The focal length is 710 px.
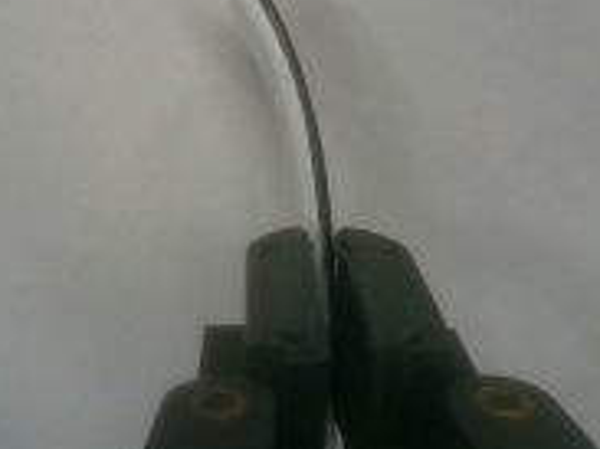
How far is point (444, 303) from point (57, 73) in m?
0.085

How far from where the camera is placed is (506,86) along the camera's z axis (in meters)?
0.131

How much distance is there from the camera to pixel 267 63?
133mm

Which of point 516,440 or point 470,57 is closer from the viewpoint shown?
point 516,440

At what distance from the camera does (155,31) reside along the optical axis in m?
0.134

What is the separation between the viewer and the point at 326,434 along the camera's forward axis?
0.077 metres

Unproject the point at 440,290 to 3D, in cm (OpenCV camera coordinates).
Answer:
(2.5, 1.2, 13.0)

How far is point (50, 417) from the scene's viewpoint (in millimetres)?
132

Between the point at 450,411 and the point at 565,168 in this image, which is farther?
the point at 565,168

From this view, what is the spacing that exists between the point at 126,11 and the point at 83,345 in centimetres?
6.4

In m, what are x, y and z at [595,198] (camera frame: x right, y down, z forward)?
(0.052, -0.005, 0.129)

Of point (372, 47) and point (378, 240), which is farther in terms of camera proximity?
point (372, 47)

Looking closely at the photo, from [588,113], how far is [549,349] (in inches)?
1.68

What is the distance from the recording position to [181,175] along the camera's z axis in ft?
0.436

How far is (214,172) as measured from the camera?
5.22 inches

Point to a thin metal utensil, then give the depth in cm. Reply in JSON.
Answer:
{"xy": [296, 90], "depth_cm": 13.2}

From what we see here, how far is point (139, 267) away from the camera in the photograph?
13.3 cm
